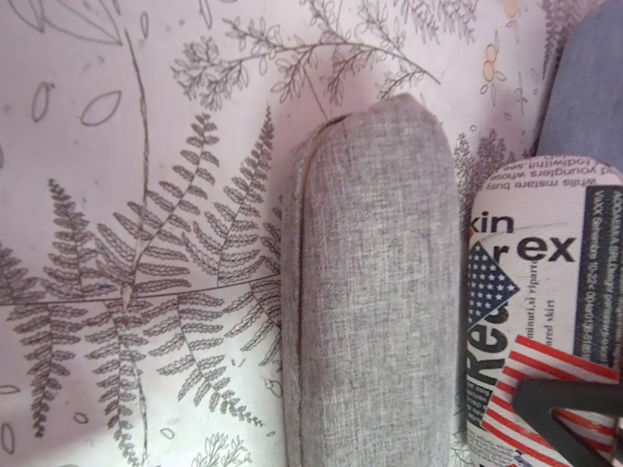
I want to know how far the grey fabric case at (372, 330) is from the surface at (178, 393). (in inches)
2.5
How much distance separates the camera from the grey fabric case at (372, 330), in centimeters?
12.0
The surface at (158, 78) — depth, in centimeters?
10.8
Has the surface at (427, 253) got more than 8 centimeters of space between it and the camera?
Yes
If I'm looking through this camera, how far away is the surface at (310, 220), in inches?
4.6
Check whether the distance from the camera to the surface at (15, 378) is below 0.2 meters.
Yes
